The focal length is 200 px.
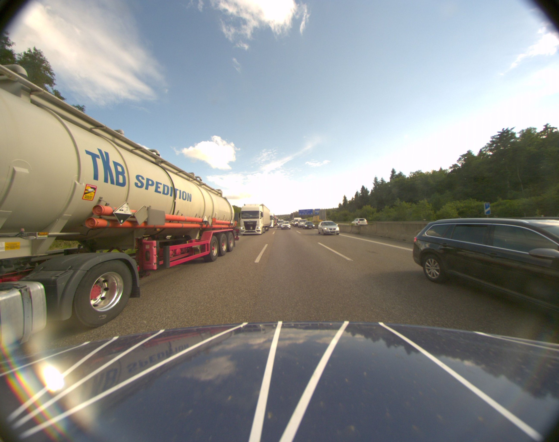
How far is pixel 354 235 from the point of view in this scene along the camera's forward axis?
19.4m

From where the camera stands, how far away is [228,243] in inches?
399

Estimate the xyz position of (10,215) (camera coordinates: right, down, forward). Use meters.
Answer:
(-3.14, -0.09, 2.28)

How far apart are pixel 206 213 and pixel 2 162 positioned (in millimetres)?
5689

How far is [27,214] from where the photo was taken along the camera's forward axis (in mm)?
2431

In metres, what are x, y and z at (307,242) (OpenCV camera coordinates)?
(2.07, 1.44, 14.91)

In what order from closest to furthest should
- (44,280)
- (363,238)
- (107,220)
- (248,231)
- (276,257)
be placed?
(44,280), (107,220), (276,257), (363,238), (248,231)

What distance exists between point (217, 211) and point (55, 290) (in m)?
6.75

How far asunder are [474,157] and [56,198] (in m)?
101

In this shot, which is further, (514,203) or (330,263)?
(514,203)

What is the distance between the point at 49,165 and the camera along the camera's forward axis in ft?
8.44

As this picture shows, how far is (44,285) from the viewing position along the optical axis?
261 cm

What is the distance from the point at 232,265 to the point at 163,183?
3.84 metres

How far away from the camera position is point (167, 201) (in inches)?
205

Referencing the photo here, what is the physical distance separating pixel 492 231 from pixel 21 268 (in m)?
7.36

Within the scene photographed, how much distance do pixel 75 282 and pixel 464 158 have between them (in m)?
102

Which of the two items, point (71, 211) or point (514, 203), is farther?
point (514, 203)

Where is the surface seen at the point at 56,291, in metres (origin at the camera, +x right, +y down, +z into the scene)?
(-2.86, 0.86, 2.51)

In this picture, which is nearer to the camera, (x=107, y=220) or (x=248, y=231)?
(x=107, y=220)

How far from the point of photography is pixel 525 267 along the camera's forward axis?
2.65m

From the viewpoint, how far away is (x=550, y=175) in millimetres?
50674

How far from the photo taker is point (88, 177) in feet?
10.2

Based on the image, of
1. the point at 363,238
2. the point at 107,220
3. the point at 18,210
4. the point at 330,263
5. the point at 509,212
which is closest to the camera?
the point at 18,210
